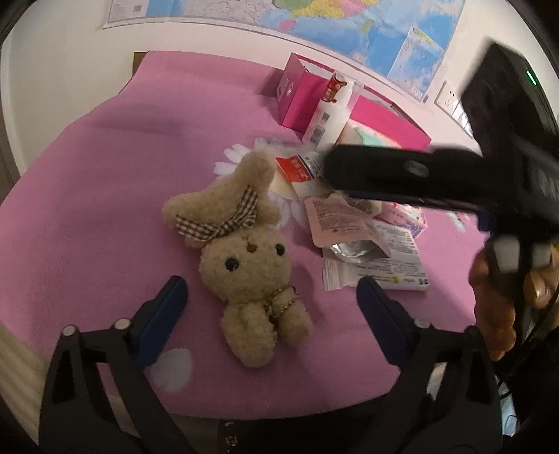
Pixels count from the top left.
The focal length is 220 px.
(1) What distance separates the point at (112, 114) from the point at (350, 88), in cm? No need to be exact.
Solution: ~32 centimetres
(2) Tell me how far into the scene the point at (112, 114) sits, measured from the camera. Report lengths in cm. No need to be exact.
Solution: ~21 centimetres
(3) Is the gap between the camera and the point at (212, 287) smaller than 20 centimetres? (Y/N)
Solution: Y
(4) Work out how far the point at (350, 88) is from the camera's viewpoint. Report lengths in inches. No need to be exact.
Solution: ~8 inches
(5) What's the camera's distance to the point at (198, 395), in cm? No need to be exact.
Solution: ~8 centimetres
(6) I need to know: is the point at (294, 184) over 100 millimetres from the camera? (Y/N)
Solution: Y
